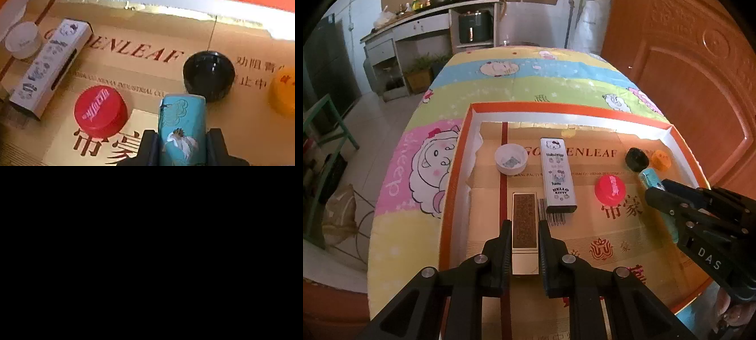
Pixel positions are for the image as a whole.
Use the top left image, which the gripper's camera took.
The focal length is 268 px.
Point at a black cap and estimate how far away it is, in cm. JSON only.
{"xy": [208, 75], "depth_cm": 15.3}
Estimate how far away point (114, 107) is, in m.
0.142
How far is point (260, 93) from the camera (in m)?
0.157
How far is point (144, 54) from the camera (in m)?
0.178
